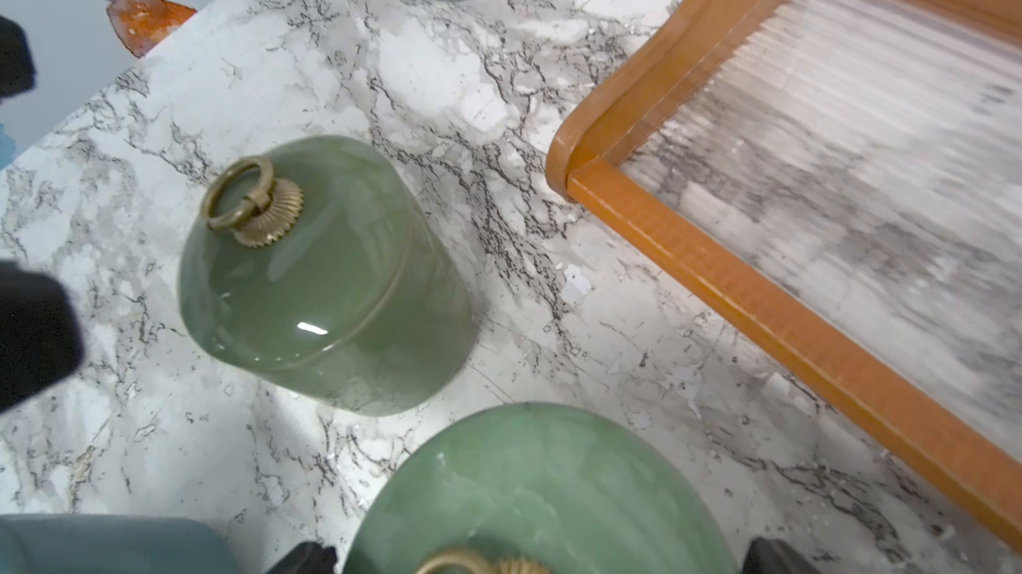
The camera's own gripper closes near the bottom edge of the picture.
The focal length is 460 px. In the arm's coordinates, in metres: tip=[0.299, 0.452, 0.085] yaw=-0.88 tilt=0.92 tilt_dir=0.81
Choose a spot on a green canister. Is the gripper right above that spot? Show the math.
Green canister: at (325, 297)
Going straight down, the gripper lands at: (561, 562)
Gap right in the image ≈ -0.050 m
Gap up in the image ≈ 0.057 m
Image right, in the arm's axes = (cos(yaw), sin(yaw)) = (cos(-0.88), sin(-0.88)) = (0.637, -0.771)
Image up, in the arm's axes = (-sin(yaw), cos(yaw)) = (0.771, 0.637)
Move = gap right * image right + gap up * image up = -0.050 * (0.637, -0.771) + 0.057 * (0.771, 0.637) = (0.012, 0.075) m
Target = tip + move = (0.299, 0.452) + (0.012, 0.075) = (0.311, 0.527) m
Length of the move = sqrt(0.012^2 + 0.075^2) = 0.076 m
Lined up (within 0.02 m)? 0.076 >= 0.02, so no
